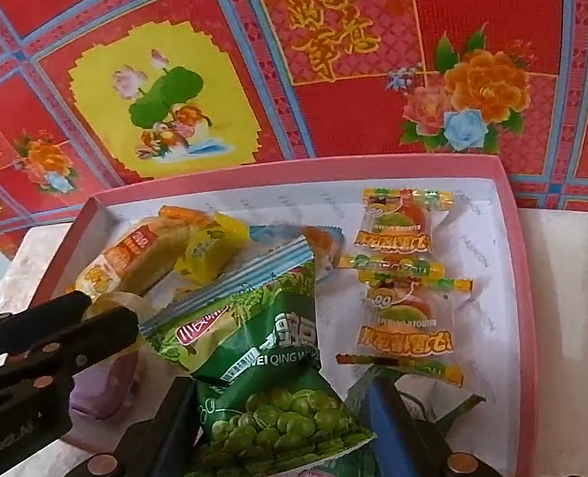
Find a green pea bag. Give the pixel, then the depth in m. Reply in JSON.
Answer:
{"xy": [272, 400], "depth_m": 0.103}

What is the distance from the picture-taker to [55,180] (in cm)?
28.9

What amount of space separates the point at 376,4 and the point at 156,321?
15.1cm

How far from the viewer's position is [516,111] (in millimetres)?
171

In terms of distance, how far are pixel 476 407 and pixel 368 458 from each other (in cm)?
6.0

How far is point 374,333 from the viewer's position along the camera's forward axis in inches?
6.18

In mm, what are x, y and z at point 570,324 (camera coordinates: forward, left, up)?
(157, -132, -37)

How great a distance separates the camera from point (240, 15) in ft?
0.546

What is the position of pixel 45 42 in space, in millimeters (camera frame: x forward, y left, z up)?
(186, 143, 120)

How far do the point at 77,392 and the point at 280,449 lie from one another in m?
0.150

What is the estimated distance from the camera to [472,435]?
140mm

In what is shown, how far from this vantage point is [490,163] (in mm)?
194

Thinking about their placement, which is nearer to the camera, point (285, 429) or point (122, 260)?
point (285, 429)

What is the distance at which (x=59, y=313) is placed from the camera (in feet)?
0.582

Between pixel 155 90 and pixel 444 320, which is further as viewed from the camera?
pixel 155 90

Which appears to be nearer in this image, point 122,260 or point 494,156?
point 494,156

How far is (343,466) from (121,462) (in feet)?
0.259

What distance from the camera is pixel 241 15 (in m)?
0.166
